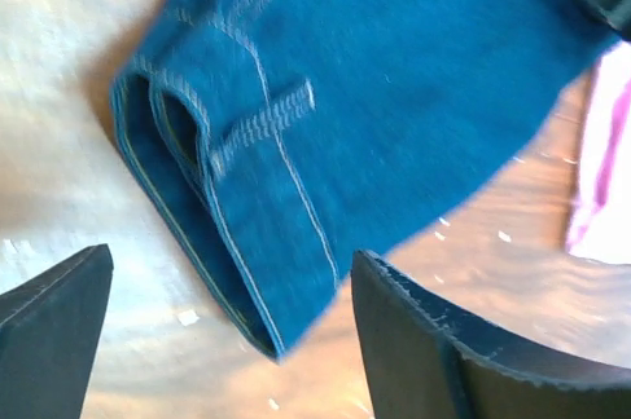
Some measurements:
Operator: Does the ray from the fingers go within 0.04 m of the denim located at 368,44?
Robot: No.
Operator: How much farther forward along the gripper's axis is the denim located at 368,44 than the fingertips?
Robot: 148 mm.
